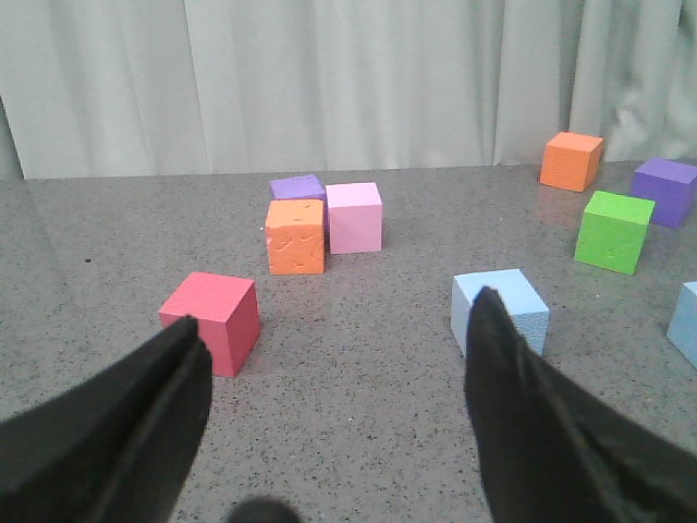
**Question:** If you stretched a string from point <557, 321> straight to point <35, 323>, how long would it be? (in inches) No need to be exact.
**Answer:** 20 in or so.

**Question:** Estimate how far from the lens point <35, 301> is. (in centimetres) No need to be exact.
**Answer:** I'd say 56 cm.

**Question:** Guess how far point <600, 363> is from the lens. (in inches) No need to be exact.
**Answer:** The camera is 18 in from point <600, 363>.

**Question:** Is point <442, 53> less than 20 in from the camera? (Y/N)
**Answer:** N.

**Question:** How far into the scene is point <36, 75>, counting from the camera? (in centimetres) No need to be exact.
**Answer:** About 78 cm from the camera.

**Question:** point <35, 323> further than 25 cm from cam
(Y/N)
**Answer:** Y.

